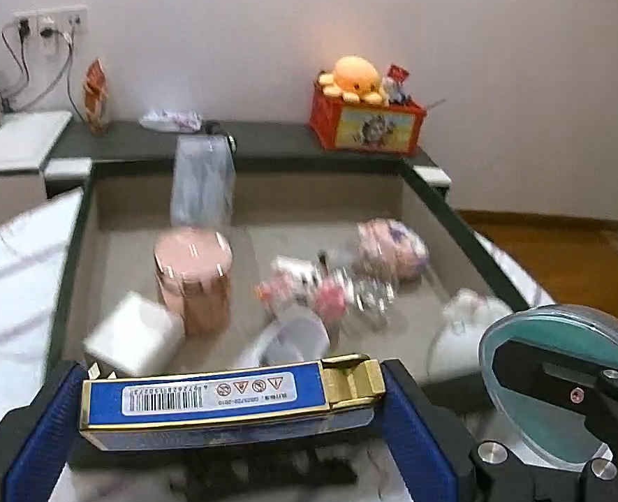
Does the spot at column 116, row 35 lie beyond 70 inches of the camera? no
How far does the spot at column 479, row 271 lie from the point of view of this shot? 11.9 inches
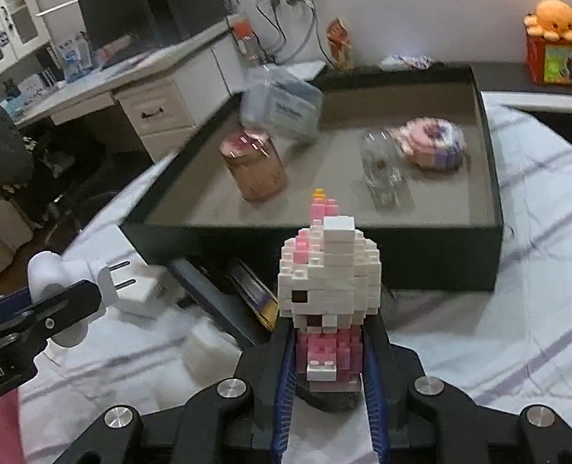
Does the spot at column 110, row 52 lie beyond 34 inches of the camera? yes
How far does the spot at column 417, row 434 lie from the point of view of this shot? 2.5 inches
